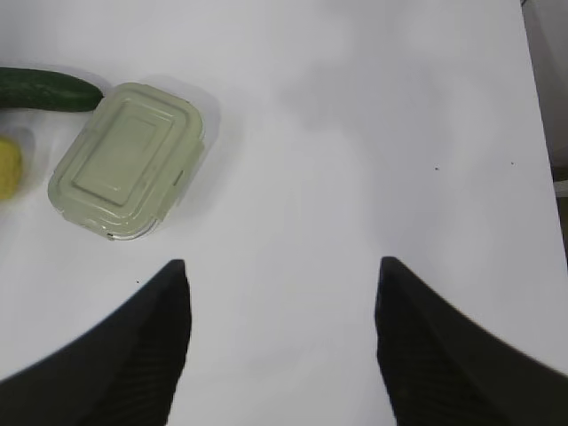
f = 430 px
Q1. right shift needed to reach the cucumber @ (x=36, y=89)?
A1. No

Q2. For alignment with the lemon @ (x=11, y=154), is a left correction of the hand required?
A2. Yes

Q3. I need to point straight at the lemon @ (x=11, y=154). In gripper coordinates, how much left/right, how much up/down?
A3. Left: 257 mm / down: 66 mm

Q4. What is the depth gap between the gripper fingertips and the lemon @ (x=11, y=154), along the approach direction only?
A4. 312 mm

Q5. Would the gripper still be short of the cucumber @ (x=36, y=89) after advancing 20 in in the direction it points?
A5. No

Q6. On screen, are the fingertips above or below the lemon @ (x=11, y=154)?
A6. Below

